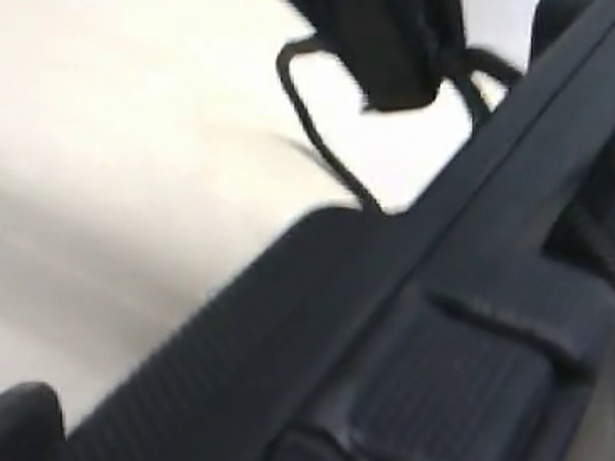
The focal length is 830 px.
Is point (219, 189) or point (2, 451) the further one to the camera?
point (219, 189)

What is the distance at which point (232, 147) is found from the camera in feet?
1.55

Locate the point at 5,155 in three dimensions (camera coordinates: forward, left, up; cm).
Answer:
(42.8, 15.3, 3.8)

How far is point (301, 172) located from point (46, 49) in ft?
0.55

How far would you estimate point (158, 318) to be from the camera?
376mm

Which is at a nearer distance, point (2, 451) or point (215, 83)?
point (2, 451)

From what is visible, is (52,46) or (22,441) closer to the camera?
(22,441)

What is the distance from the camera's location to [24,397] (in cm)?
11.0

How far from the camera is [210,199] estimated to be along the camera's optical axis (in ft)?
1.44

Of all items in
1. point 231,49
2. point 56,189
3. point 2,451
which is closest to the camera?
point 2,451

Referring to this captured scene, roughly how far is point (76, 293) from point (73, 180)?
0.07m

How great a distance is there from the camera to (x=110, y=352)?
358 mm

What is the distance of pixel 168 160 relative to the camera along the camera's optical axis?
45.3 cm

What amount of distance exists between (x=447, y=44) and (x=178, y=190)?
0.23m

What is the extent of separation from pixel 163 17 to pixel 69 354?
27.5 centimetres

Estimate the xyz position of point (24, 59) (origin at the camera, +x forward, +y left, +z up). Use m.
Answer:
(0.486, 0.162, 0.098)

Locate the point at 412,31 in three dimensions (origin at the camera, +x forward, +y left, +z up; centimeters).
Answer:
(22.4, -2.8, 5.4)

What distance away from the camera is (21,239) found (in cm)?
39.1

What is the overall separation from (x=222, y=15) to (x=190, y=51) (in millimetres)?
52

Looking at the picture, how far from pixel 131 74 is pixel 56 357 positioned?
208 mm

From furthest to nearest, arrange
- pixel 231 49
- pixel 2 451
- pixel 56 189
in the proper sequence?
pixel 231 49 > pixel 56 189 > pixel 2 451

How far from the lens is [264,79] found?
0.53 m

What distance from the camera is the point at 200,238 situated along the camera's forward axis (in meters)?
0.42
